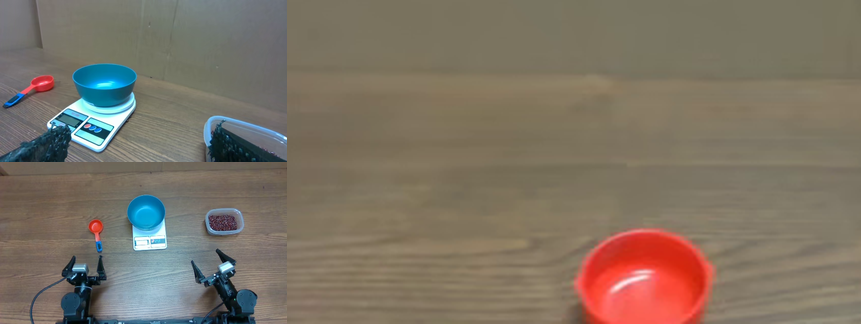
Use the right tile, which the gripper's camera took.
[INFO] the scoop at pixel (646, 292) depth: 0.34m
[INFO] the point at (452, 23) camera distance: 0.61m
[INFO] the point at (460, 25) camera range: 0.61m
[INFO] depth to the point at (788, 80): 0.59m
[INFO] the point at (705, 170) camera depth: 0.46m
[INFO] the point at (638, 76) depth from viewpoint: 0.61m
